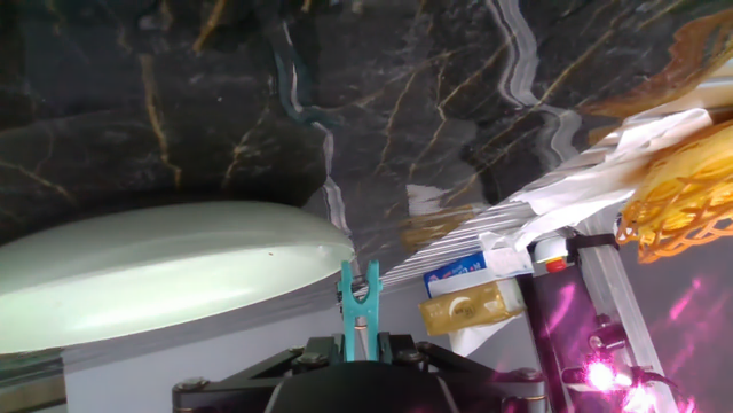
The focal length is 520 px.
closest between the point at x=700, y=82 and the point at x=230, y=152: the point at x=230, y=152
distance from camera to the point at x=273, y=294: 34.6 centimetres
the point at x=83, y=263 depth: 16.7 centimetres
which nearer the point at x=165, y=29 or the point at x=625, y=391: the point at x=165, y=29
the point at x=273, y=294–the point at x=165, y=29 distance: 25.3 centimetres
